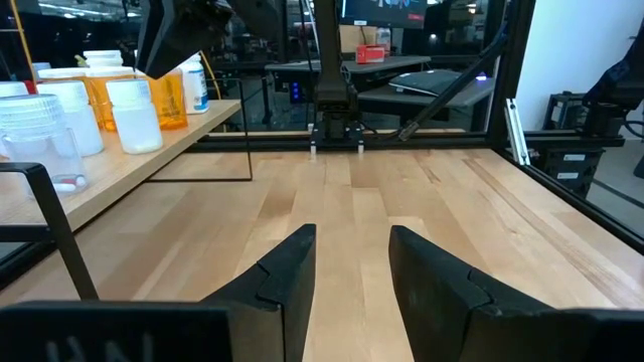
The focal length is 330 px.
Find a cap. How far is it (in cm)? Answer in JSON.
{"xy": [128, 91], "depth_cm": 27.2}
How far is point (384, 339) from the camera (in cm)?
27.7
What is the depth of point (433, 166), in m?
0.64
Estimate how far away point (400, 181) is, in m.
0.57
